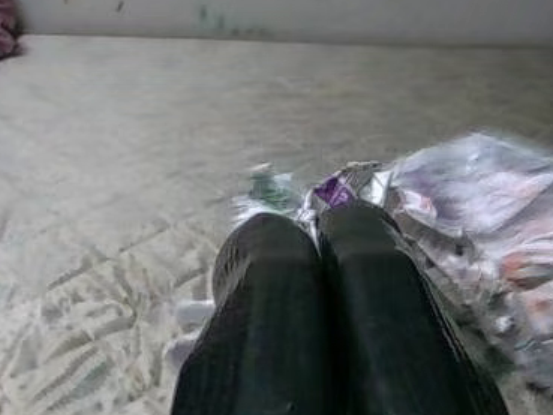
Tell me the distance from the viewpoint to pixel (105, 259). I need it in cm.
70.6 centimetres
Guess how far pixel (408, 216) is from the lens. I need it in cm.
11.7 centimetres
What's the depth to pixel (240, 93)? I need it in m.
1.095 metres
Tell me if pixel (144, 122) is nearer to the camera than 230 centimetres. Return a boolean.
True
